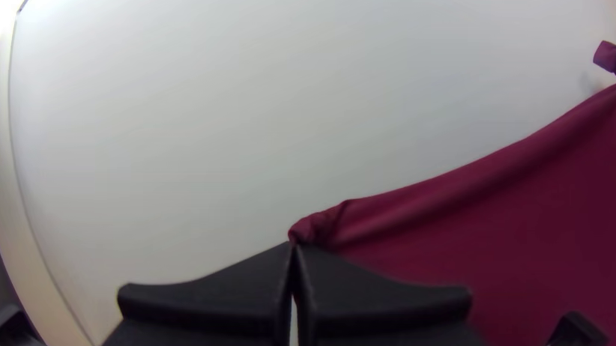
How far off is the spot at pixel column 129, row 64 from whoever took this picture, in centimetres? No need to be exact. 29 centimetres.
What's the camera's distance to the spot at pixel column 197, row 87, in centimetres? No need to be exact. 29 centimetres, roughly.
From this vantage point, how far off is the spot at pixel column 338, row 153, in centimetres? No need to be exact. Estimated at 29 centimetres.
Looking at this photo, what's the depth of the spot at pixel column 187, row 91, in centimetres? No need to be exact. 29 centimetres or so.
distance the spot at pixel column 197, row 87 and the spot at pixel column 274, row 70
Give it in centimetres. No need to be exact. Somewhere around 10 centimetres.
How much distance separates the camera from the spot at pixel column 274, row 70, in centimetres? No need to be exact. The depth is 28 centimetres.
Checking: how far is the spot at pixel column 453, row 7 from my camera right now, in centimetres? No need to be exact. Depth: 26 centimetres.
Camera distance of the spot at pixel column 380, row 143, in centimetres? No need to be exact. Estimated at 28 centimetres.
